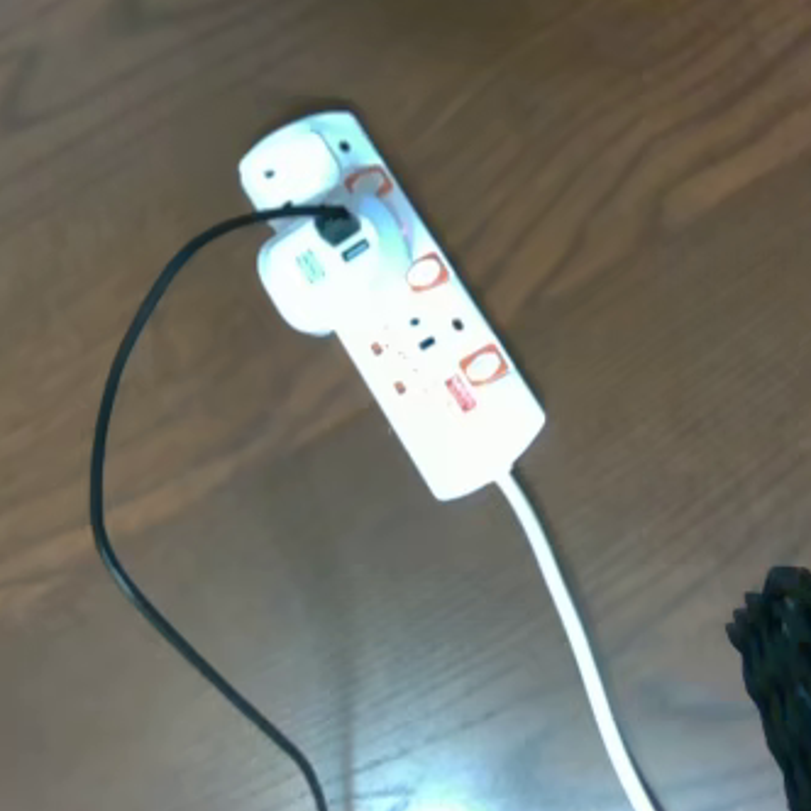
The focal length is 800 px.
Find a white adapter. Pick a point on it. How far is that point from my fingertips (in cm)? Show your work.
Where the fingertips would meet: at (321, 666), depth ≈ 9.5 cm
White adapter: at (360, 279), depth ≈ 36.7 cm
Ahead = object depth - fingertip depth = 36.7 - 9.5 = 27.2 cm
Right of the fingertips ≈ 1.8 cm
Down from the fingertips ≈ -7.9 cm
Straight-line distance = √(ahead² + right² + down²) = √(27.2² + 1.8² + (-7.9)²) = 28.4 cm
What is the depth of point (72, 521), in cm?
44.3
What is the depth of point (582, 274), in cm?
40.5
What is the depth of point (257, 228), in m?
0.438
